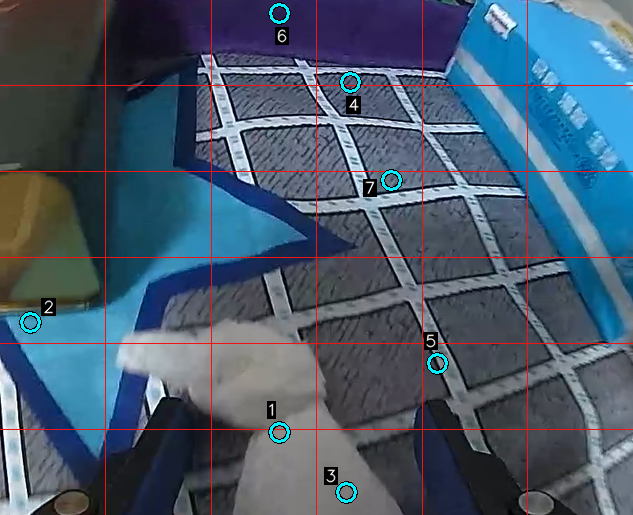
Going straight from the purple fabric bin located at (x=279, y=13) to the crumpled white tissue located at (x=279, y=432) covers 17.2 centimetres.
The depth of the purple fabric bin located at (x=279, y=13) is 19.6 centimetres.
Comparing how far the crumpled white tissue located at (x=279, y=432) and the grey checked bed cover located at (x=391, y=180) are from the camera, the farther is the grey checked bed cover.
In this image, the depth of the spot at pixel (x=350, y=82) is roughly 21.5 centimetres.
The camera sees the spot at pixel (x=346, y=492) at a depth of 10.4 centimetres.
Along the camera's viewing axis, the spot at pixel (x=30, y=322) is 12.5 centimetres out.
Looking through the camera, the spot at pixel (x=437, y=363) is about 14.2 centimetres away.
